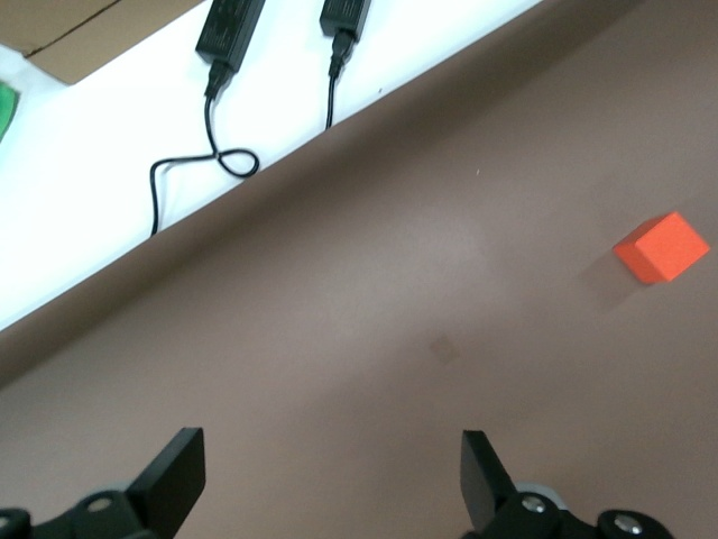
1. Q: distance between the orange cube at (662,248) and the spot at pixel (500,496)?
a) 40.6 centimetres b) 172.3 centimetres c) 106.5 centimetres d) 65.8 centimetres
a) 40.6 centimetres
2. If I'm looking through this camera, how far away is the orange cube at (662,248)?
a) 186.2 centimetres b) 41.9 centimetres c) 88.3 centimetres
b) 41.9 centimetres
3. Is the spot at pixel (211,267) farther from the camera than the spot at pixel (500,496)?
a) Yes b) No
a) Yes
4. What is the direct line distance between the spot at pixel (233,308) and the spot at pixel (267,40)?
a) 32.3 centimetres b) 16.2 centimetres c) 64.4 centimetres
a) 32.3 centimetres
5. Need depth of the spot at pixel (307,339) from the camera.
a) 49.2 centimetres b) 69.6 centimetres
a) 49.2 centimetres
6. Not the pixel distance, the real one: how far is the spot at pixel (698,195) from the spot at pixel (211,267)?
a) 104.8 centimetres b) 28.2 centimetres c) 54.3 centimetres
c) 54.3 centimetres
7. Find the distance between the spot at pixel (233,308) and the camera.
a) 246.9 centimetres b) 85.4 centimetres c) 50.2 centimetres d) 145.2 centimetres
c) 50.2 centimetres
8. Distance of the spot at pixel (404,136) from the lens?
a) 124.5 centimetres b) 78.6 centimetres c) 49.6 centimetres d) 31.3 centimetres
c) 49.6 centimetres
